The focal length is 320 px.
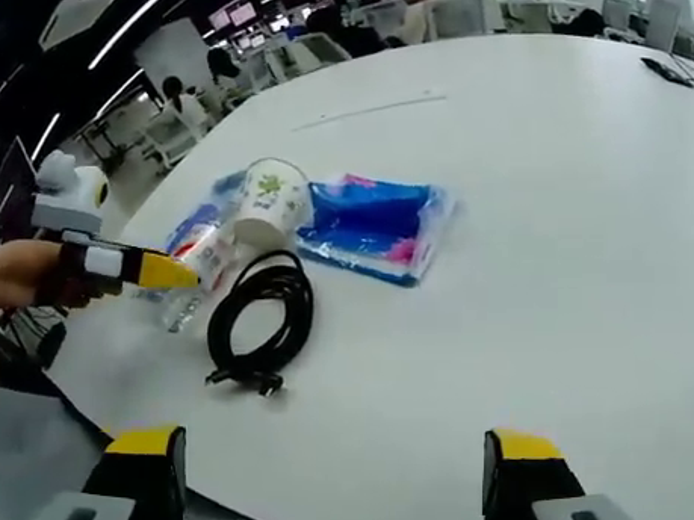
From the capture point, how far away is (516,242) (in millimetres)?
224

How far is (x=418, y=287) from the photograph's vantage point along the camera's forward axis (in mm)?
230

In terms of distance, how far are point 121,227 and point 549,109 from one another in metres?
2.255

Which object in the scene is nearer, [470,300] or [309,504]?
[309,504]

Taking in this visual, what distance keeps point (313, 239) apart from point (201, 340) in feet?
0.476

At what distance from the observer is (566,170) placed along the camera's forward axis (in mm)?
259

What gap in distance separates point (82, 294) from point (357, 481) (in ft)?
0.976

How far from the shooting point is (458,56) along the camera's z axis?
0.639 meters

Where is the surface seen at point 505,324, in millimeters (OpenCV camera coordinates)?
(103, 39, 185)

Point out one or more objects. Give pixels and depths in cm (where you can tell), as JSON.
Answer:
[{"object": "bottle", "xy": [204, 257], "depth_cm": 30.0}, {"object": "cable", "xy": [260, 321]}]

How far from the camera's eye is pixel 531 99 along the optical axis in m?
0.382

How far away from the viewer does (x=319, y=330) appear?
235mm

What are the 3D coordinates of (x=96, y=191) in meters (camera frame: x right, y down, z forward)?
(-0.231, -0.072, 0.225)

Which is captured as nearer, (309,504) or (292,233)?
(309,504)

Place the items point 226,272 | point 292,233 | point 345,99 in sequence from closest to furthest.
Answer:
point 292,233 < point 226,272 < point 345,99

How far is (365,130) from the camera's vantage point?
18.09 inches

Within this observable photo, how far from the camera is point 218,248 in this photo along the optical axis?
0.314 meters

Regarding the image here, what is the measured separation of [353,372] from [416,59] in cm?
81.2
